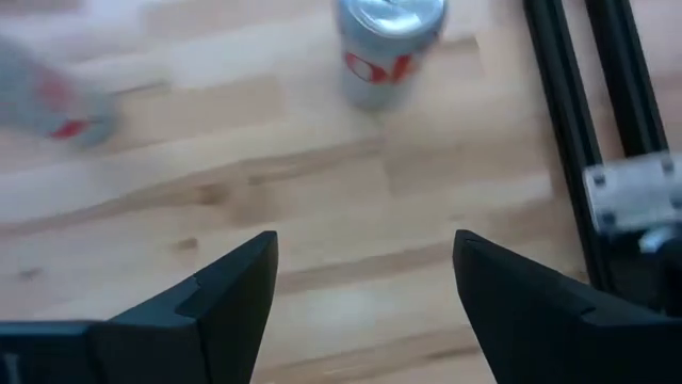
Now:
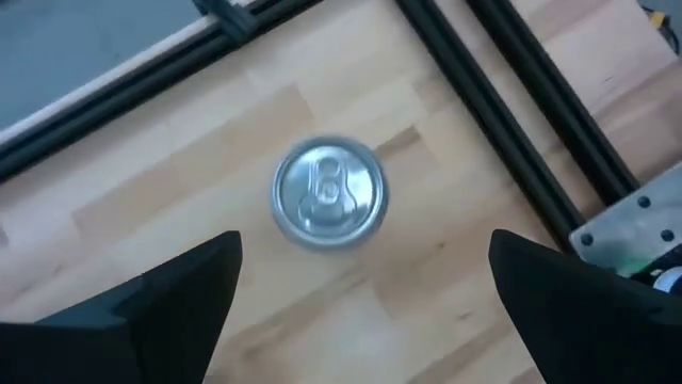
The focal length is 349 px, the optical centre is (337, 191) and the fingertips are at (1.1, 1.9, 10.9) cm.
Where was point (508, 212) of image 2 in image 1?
[531, 142]
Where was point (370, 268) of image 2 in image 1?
[387, 143]
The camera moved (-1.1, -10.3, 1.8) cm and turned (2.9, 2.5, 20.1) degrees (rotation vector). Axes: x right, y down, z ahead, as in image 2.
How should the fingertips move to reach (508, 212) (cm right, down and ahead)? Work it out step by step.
In image 1: (531, 142)
Lens distortion: small
With the camera's turn undone = (531, 142) rotated by (-2.9, -2.5, -20.1) degrees = (485, 101)
Shift in y = 101 - 212 = -111 px
Pixels from centre = 101 - 191 = -90 px
Depth = (focal length * move down - pixels from centre * move ahead) / shift = (349 * (-10.3) - (-90) * 1.8) / (-111) = (-3594.7 - (-162)) / (-111) = -3432.7 / (-111) = 30.9 cm
Right of the camera: about 15.3 cm
Down from the camera: about 1.9 cm
Offset = (right, down, depth) - fingertips = (15.3, 1.9, 30.9) - (1.1, 1.9, 10.9) = (14.2, 0.0, 20.0) cm
Between the fingers? no
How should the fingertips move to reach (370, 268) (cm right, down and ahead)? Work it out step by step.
In image 1: (387, 143)
Lens distortion: small
With the camera's turn undone = (387, 143) rotated by (-2.9, -2.5, -20.1) degrees = (355, 149)
Shift in y = 149 - 268 = -119 px
Pixels from centre = 149 - 191 = -42 px
Depth = (focal length * move down - pixels from centre * move ahead) / shift = (349 * (-10.3) - (-42) * 1.8) / (-119) = (-3594.7 - (-75.6)) / (-119) = -3519.1 / (-119) = 29.6 cm
Right of the camera = (x - centre x) * depth / focal length = (370 - 337) * 29.6 / 349 = 2.8 cm
Down from the camera = (y - centre y) * depth / focal length = (268 - 191) * 29.6 / 349 = 6.5 cm
Offset = (right, down, depth) - fingertips = (2.8, 6.5, 29.6) - (1.1, 1.9, 10.9) = (1.7, 4.6, 18.7) cm
Between the fingers? no
